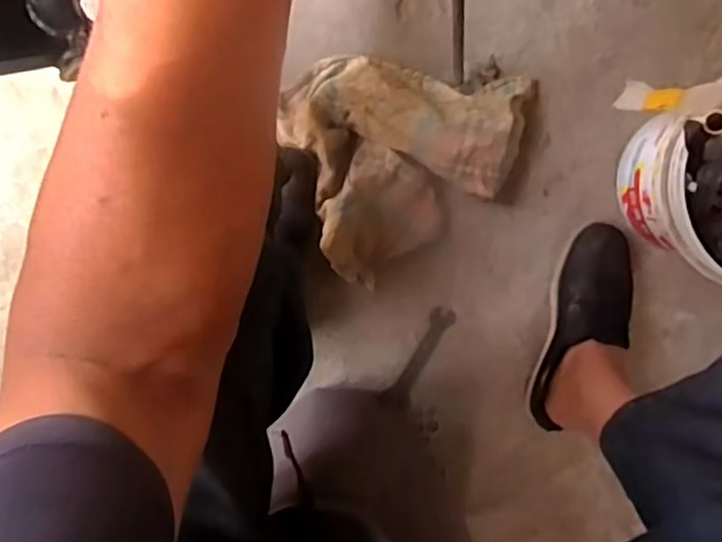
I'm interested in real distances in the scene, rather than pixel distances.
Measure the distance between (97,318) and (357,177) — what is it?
0.522 m

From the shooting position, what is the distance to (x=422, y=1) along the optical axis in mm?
765

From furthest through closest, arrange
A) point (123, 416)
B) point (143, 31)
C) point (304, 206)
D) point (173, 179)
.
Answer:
point (304, 206) > point (123, 416) > point (173, 179) > point (143, 31)

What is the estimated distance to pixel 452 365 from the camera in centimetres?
80.9

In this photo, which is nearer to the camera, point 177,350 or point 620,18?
point 177,350

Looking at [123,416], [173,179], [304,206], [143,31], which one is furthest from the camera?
[304,206]

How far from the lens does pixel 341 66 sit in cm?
76.1

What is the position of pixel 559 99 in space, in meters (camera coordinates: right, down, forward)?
(0.232, -0.201, 0.781)

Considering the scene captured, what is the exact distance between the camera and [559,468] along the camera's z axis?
83.4 centimetres

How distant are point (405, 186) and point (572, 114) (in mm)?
218

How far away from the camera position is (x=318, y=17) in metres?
0.759

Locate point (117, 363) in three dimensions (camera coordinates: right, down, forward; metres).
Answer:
(-0.090, 0.034, 0.246)

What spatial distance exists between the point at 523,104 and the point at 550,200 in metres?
0.122

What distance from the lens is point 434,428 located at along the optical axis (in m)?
0.821

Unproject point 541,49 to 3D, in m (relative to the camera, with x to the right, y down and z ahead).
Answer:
(0.208, -0.256, 0.773)

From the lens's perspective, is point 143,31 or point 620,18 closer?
point 143,31

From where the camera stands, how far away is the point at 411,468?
659 millimetres

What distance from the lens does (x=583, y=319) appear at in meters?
0.738

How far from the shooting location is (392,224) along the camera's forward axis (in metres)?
0.764

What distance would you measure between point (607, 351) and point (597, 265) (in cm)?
9.6

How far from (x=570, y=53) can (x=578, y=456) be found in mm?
487

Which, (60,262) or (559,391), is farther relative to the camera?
(559,391)

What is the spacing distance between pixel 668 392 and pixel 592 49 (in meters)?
0.395
